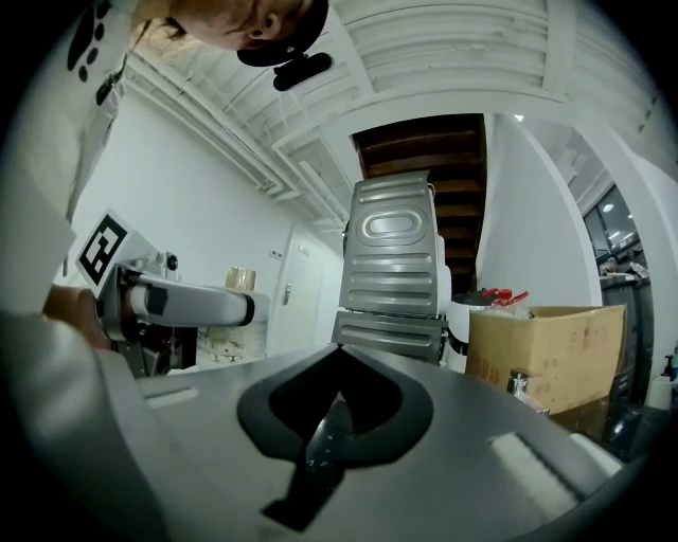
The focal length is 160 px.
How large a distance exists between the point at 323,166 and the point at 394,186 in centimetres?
136.1

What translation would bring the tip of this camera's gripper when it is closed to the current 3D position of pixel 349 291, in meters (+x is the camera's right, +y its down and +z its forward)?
(0.038, 0.065, 0.673)

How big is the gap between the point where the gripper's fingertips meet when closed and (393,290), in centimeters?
63.6

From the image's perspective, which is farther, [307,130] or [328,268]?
[328,268]

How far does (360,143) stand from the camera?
4.462 feet

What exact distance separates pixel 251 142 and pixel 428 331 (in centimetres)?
207.2

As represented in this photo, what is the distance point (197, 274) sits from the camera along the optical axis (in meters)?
1.262

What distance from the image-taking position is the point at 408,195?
0.798 metres

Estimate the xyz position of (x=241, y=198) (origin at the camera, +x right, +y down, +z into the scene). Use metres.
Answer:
(-1.222, -0.832, 1.654)

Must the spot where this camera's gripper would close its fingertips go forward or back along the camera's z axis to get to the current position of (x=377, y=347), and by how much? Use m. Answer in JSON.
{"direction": "forward", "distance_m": 0.543}

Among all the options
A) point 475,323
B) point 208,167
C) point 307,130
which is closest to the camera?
point 475,323

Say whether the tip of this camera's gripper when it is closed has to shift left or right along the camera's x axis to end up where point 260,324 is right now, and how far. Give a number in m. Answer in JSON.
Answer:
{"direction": "left", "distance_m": 0.066}

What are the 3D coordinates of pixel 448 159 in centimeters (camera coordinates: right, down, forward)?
(99.2, -101.7, 117.4)

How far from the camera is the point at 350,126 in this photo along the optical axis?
111.1 cm

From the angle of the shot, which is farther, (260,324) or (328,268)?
(328,268)

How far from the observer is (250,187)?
1754mm

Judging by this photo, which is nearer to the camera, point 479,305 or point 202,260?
point 479,305

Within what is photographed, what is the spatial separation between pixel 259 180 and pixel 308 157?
68.2 centimetres

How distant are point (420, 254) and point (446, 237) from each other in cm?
132.5

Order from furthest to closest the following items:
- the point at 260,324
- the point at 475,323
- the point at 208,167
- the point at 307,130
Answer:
1. the point at 208,167
2. the point at 307,130
3. the point at 475,323
4. the point at 260,324

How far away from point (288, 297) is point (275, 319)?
0.373 metres

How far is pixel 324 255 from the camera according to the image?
10.452 feet

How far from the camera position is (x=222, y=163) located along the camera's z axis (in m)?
1.388

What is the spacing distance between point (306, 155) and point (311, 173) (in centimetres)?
29.5

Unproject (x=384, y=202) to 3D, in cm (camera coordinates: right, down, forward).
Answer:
(23.0, -36.3, 84.7)

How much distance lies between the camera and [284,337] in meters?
2.239

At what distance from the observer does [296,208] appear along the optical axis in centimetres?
247.9
